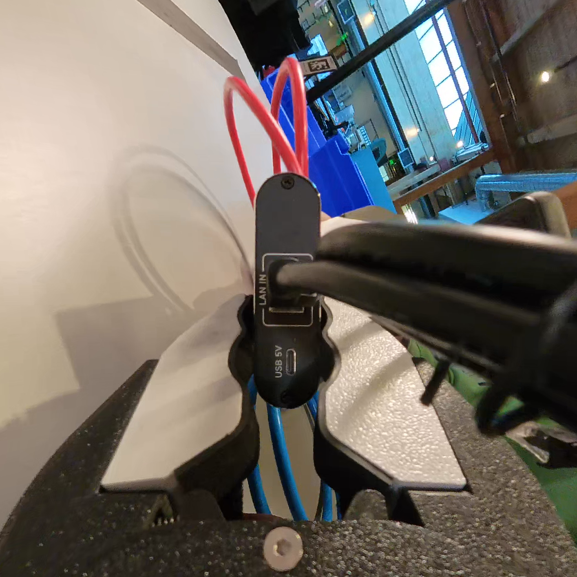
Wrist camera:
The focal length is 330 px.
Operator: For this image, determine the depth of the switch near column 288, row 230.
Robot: That's 4.4 inches.
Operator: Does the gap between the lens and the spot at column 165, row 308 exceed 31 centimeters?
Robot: No.
